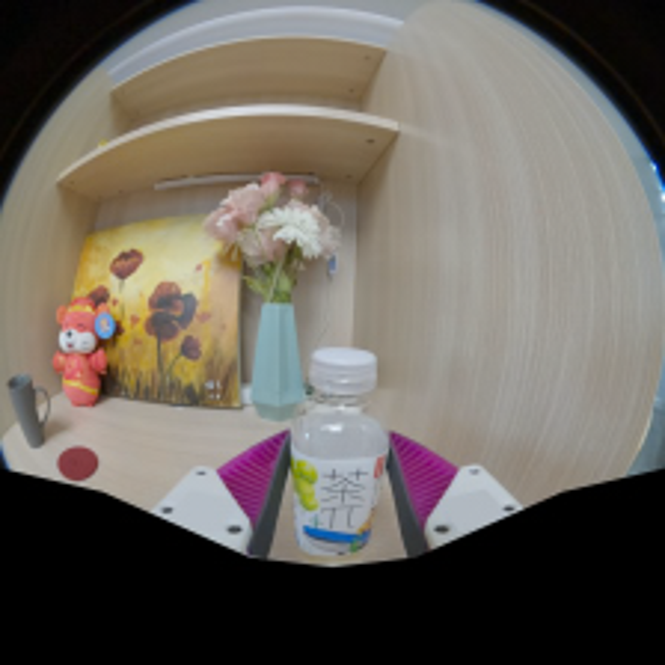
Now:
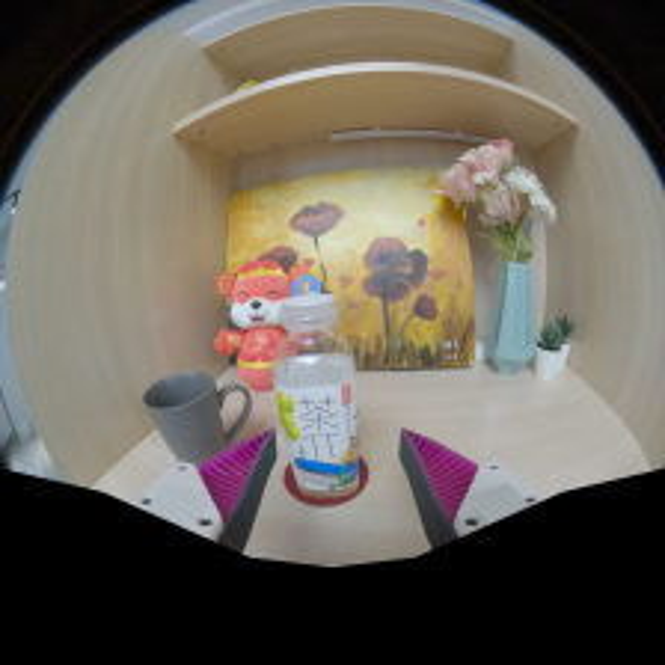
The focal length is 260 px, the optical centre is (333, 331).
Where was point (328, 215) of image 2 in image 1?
[133, 260]
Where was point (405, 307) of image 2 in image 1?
[173, 346]
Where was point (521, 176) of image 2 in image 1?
[290, 210]
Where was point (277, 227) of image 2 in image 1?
[103, 268]
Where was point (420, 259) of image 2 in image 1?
[190, 303]
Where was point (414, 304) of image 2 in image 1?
[181, 344]
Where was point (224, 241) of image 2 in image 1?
[73, 277]
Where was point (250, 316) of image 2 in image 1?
[66, 342]
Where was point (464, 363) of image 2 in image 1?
[227, 404]
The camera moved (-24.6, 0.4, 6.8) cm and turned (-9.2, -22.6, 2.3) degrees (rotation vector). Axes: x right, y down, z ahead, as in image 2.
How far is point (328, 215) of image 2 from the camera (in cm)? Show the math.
In image 1: (133, 260)
Lens distortion: too large to triangulate
Depth by eye ~ 47.2 cm
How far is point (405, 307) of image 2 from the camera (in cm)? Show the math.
In image 1: (173, 346)
Lens distortion: too large to triangulate
Depth by eye ~ 45.5 cm
